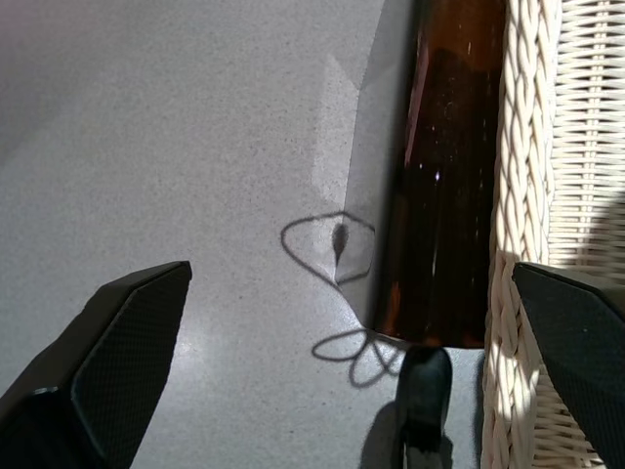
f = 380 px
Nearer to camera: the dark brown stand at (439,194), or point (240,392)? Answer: It looks like the dark brown stand at (439,194) is nearer.
